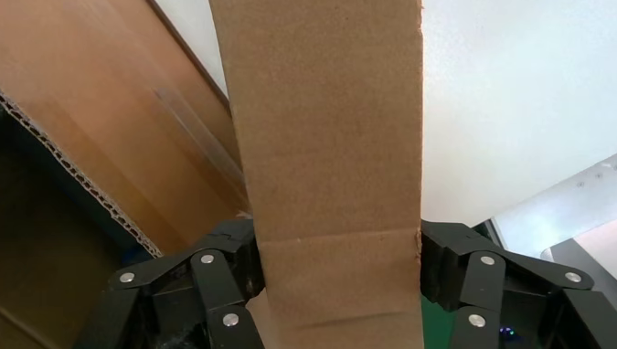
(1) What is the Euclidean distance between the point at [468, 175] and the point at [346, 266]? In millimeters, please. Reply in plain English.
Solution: The point at [468, 175] and the point at [346, 266] are 338 millimeters apart.
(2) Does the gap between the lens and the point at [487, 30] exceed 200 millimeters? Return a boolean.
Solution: true
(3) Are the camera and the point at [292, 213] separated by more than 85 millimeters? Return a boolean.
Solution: true
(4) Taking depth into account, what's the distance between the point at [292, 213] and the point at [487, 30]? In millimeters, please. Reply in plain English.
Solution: The direct distance between the point at [292, 213] and the point at [487, 30] works out to 312 millimeters.
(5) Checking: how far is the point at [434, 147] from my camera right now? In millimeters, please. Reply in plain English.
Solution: In camera coordinates, the point at [434, 147] has a depth of 409 millimeters.
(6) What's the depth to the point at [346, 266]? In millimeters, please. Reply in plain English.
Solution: The point at [346, 266] sits 131 millimeters from the camera.
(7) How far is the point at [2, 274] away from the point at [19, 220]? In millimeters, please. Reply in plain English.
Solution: The 3D distance between the point at [2, 274] and the point at [19, 220] comes to 56 millimeters.
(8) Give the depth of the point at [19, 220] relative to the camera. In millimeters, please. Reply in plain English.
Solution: The range from the camera to the point at [19, 220] is 405 millimeters.
